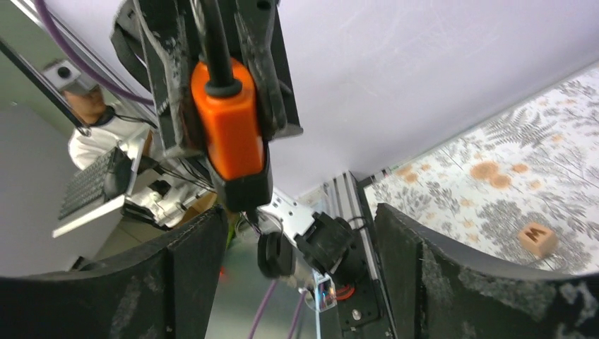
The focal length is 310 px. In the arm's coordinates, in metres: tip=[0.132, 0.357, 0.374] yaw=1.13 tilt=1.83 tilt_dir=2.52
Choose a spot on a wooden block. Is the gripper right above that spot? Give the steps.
Wooden block: at (533, 239)
Going straight down, the gripper lands at: (300, 210)
Gap right in the picture: about 0.142 m
Gap up in the picture: about 0.177 m, ignoring height (the point only appears below the landing spot because of the viewpoint)
Picture right, in the arm's axes = (cos(yaw), sin(yaw)) = (cos(1.13), sin(1.13)) = (0.427, 0.904)
Picture up, in the arm's axes = (-sin(yaw), cos(yaw)) = (-0.904, 0.427)
Move = gap right * picture right + gap up * picture up = 0.142 * (0.427, 0.904) + 0.177 * (-0.904, 0.427) = (-0.099, 0.204) m
New position = tip + move = (0.132, 0.357) + (-0.099, 0.204) = (0.033, 0.561) m
Distance to move = sqrt((-0.099)^2 + 0.204^2) = 0.227 m
Lined up (within 0.02 m)? 0.227 >= 0.02, so no
